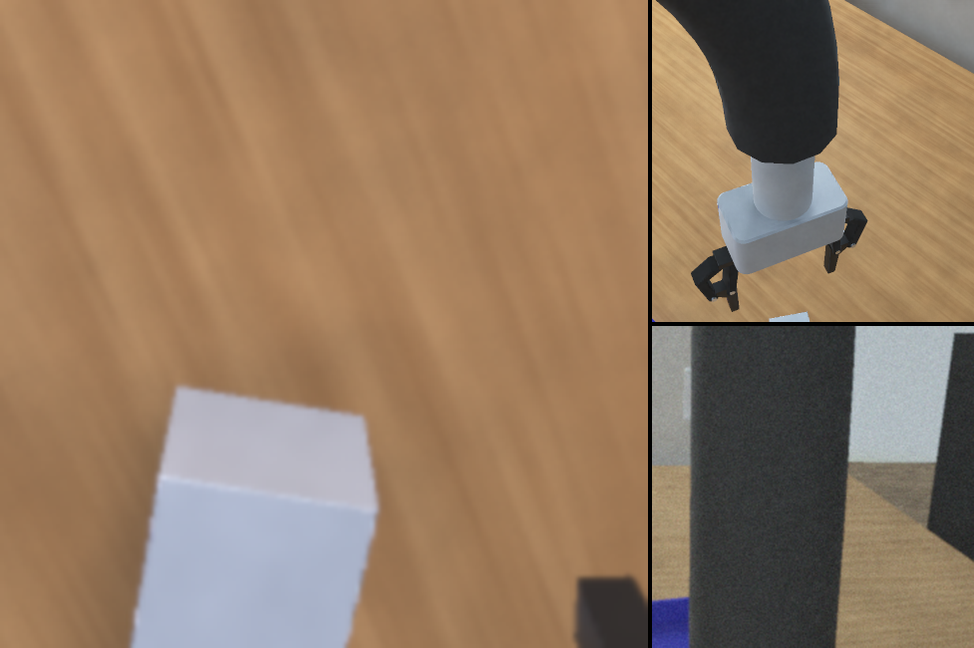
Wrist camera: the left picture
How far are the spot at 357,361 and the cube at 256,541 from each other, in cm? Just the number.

4.3

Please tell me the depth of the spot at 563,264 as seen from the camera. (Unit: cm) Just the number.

21.6

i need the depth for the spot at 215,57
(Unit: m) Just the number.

0.201

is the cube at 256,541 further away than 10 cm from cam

Yep

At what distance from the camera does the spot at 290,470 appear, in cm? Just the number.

20.0

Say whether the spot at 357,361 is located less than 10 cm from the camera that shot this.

Nope

